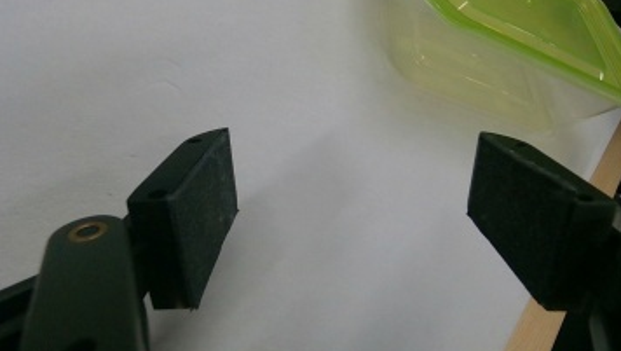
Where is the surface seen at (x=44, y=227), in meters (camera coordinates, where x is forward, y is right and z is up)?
(0.108, -0.073, -0.014)

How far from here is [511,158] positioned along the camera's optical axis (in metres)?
0.090

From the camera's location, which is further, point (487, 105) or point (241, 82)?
point (487, 105)

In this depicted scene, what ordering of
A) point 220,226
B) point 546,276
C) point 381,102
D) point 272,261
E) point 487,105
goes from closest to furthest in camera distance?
point 546,276 < point 220,226 < point 272,261 < point 381,102 < point 487,105

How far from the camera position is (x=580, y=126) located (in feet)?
0.843

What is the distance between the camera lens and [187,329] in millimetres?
109

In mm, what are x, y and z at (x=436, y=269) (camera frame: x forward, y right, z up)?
(152, 51, -38)

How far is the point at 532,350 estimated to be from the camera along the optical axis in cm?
15.2

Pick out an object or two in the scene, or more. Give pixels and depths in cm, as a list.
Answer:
- container (518, 35): 16.7 cm

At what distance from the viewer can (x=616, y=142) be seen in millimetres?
269

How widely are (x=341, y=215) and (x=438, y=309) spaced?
52mm

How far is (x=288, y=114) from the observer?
0.161 metres

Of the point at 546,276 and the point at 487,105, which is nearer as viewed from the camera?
the point at 546,276

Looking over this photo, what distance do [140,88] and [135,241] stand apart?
85 millimetres

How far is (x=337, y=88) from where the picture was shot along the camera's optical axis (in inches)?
7.08

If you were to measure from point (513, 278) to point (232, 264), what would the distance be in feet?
0.410

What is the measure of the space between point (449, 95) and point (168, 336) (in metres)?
0.183

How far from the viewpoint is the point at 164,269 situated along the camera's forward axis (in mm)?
74
